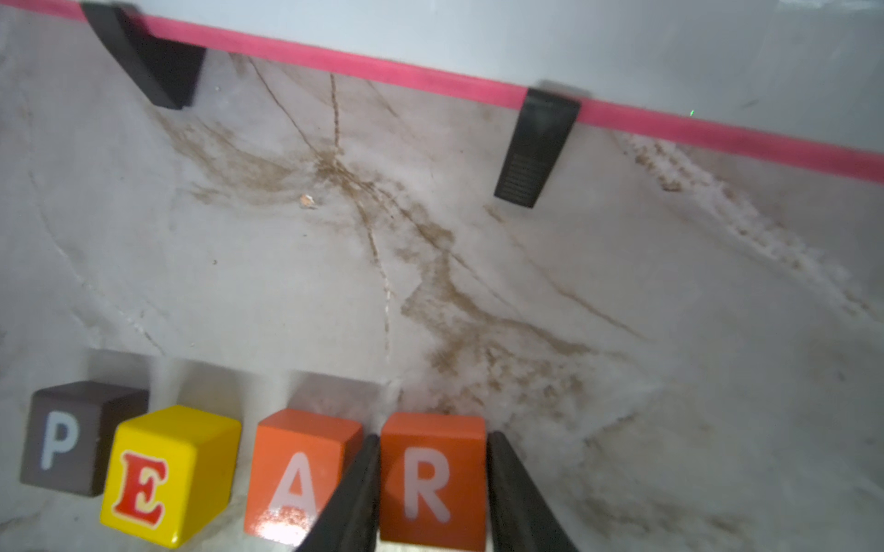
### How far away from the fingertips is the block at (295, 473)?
about 4.1 cm

